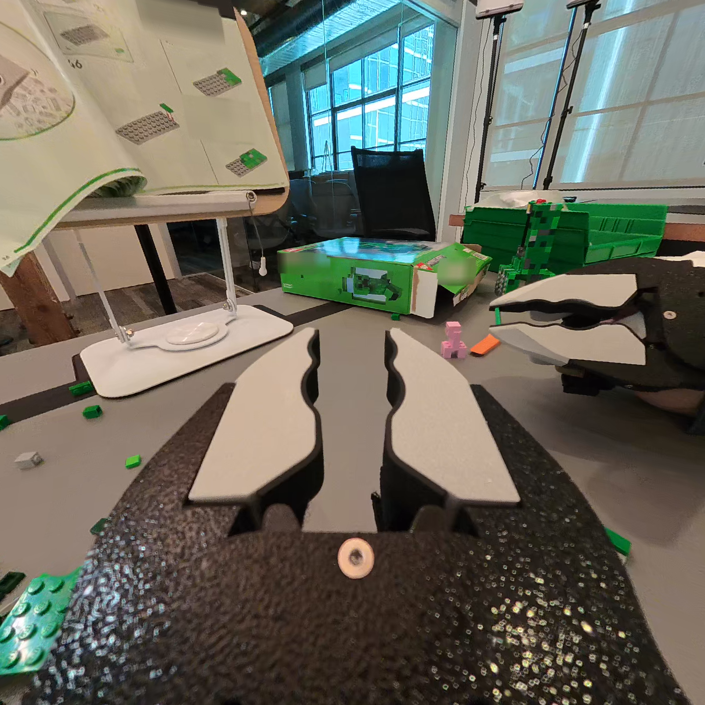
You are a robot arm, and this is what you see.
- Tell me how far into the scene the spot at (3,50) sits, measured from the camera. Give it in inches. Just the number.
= 7.8
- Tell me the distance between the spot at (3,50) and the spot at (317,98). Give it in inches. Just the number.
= 246.9
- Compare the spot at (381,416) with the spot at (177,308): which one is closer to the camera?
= spot at (381,416)
